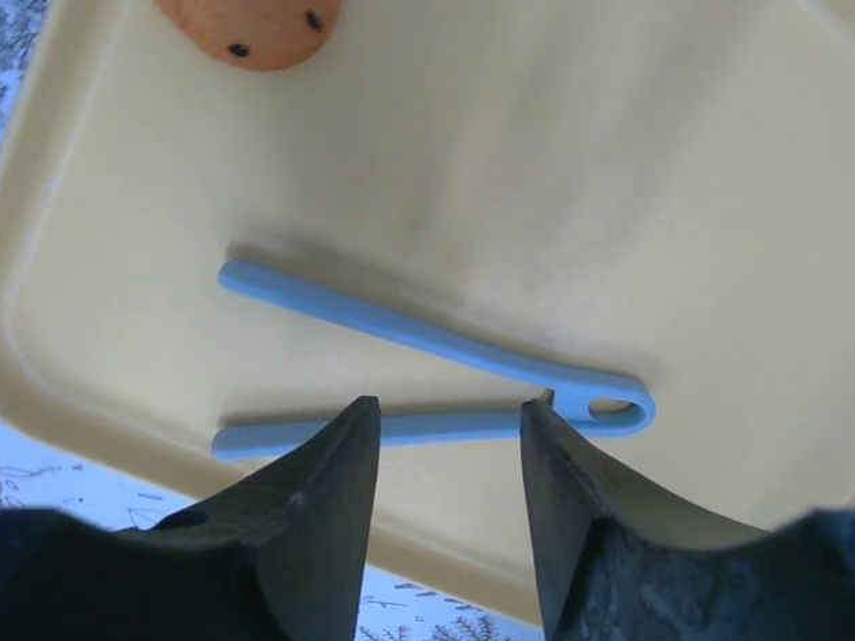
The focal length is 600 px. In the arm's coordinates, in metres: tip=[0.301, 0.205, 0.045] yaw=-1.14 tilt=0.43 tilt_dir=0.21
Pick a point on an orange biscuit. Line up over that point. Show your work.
Orange biscuit: pixel (263, 34)
Going straight down, the gripper lands at: (438, 344)
Error right in the image ≈ -0.039 m
Error up in the image ≈ 0.085 m
Image right, in the arm's axes = (cos(yaw), sin(yaw)) = (cos(-1.14), sin(-1.14)) = (0.418, -0.909)
Image up, in the arm's axes = (-sin(yaw), cos(yaw)) = (0.909, 0.418)
Move = error right · image right + error up · image up = -0.039 · (0.418, -0.909) + 0.085 · (0.909, 0.418) = (0.061, 0.071) m
Goal = tip + move = (0.301, 0.205) + (0.061, 0.071) = (0.362, 0.276) m
Length of the move = √(0.061² + 0.071²) = 0.094 m
Lined up to begin with (within 0.02 m)? 0.094 ≥ 0.02, so no
